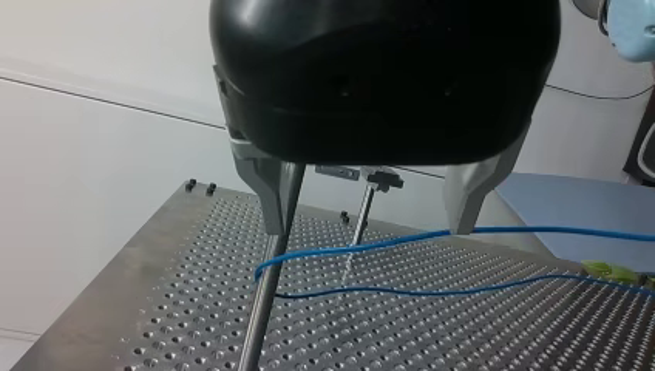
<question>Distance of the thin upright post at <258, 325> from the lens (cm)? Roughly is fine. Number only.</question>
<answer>28</answer>
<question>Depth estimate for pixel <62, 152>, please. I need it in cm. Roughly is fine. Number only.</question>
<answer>114</answer>
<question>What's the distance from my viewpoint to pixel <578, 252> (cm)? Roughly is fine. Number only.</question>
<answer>90</answer>
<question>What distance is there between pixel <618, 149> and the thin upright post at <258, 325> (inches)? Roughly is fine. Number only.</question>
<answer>62</answer>
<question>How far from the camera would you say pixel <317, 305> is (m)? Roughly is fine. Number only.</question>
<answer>0.44</answer>
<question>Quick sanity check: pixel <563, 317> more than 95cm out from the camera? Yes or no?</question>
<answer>No</answer>
